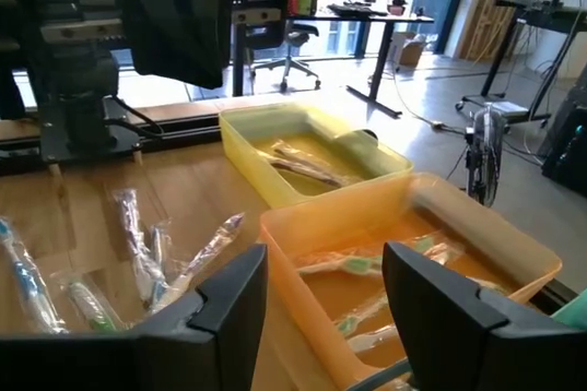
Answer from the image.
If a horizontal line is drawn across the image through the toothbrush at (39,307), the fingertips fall above it.
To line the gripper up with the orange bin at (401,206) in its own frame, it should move 13 centimetres right and 13 centimetres down.
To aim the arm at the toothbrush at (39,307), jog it 23 centimetres left and 14 centimetres down.
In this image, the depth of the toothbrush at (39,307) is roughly 30 centimetres.
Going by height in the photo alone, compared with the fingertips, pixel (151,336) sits lower.
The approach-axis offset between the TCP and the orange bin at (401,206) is 34 centimetres.
